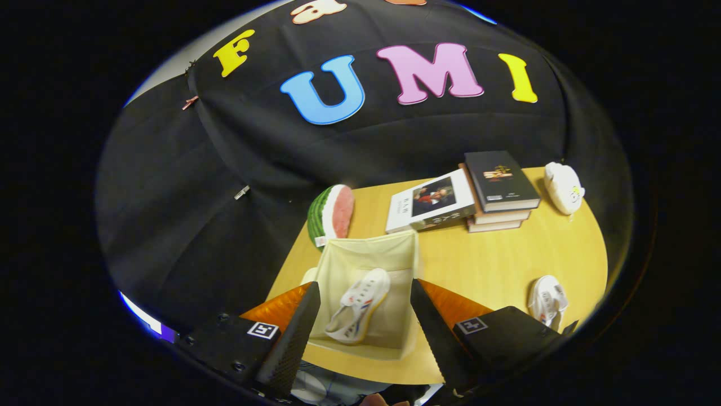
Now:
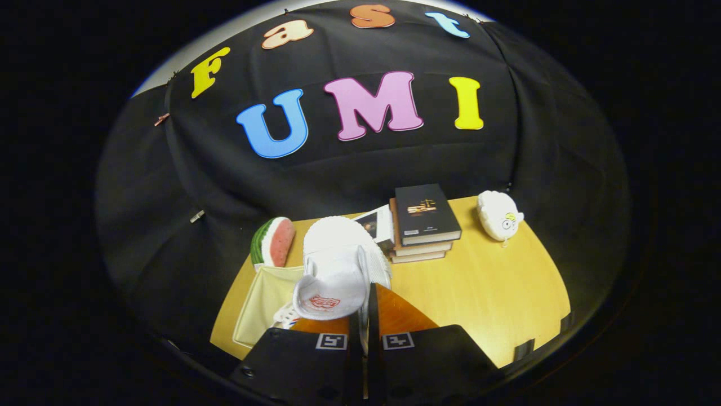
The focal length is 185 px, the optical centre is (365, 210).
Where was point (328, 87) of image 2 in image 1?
[381, 53]
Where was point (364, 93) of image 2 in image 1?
[421, 60]
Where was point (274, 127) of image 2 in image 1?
[326, 93]
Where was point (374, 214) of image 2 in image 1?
[447, 179]
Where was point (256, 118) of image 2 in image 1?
[304, 85]
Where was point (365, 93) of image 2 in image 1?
[422, 60]
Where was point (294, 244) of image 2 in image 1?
[355, 214]
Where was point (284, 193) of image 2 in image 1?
[339, 161]
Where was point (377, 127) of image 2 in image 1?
[439, 92]
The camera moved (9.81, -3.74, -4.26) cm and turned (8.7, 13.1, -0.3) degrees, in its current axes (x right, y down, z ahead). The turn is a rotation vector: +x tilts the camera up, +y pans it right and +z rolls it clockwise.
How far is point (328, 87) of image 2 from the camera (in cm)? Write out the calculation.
Match in image 1: (381, 53)
Lens distortion: too large to triangulate
Estimated depth ≈ 55.7 cm
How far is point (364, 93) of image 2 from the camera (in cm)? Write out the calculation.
Match in image 1: (421, 60)
Lens distortion: too large to triangulate
Estimated depth ≈ 58.3 cm
